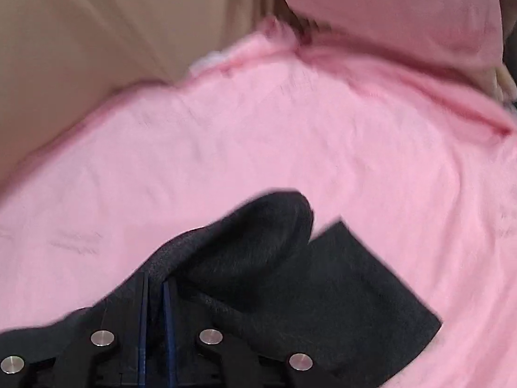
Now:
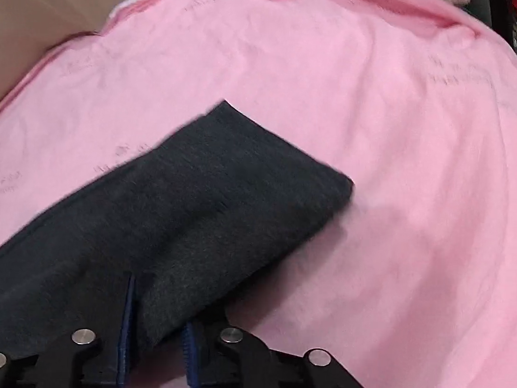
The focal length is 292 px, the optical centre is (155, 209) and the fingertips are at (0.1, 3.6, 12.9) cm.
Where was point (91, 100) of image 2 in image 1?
[186, 172]
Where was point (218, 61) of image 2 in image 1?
[326, 167]
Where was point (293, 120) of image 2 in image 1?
[397, 252]
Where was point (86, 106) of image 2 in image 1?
[180, 178]
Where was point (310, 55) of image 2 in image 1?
[411, 184]
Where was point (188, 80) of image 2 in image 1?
[297, 181]
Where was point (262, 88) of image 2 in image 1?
[371, 212]
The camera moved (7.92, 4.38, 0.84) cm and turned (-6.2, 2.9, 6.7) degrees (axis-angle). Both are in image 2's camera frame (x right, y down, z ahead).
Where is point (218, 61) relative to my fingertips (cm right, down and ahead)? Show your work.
Same point in image 1: (326, 167)
Lens distortion: too large to triangulate
Estimated depth: about 20.9 cm
Right of the camera: about 5.0 cm
Down from the camera: about -11.9 cm
From the fingertips = (right, down, depth) - fingertips = (5.0, -11.9, 20.9) - (0.1, 3.6, 12.9) = (4.9, -15.5, 8.0) cm
Would closing now pinch that exact spot? no
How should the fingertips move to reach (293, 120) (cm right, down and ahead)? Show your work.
Same point in image 1: (397, 252)
Lens distortion: too large to triangulate
Estimated depth: about 14.1 cm
Right of the camera: about 7.5 cm
Down from the camera: about -4.9 cm
From the fingertips = (right, down, depth) - fingertips = (7.5, -4.9, 14.1) - (0.1, 3.6, 12.9) = (7.4, -8.5, 1.2) cm
Would closing now pinch that exact spot? no
